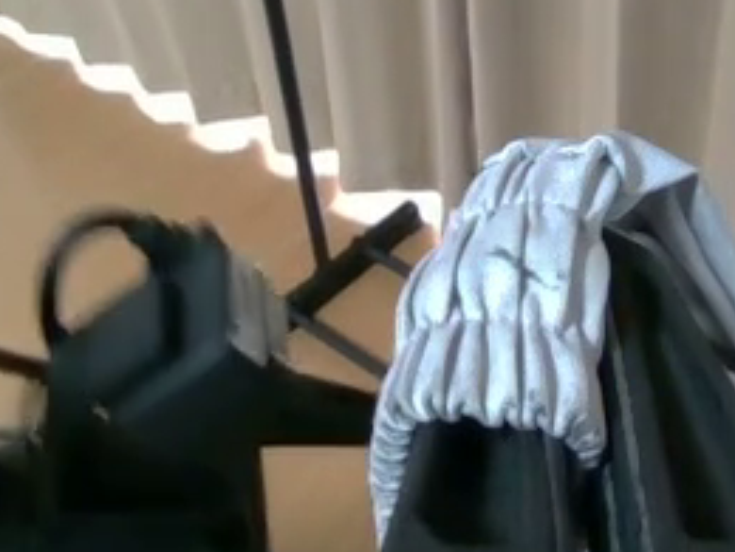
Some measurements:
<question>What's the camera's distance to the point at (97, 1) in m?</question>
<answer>1.56 metres.</answer>
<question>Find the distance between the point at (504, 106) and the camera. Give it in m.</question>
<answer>1.10 metres.</answer>
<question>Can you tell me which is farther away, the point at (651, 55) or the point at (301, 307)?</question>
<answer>The point at (301, 307).</answer>
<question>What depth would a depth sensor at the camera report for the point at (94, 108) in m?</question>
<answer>1.76 metres.</answer>
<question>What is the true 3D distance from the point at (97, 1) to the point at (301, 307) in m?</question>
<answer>0.63 metres.</answer>
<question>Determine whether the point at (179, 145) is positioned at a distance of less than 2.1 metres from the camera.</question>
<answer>Yes.</answer>
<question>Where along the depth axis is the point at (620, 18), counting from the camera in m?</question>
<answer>0.91 metres.</answer>
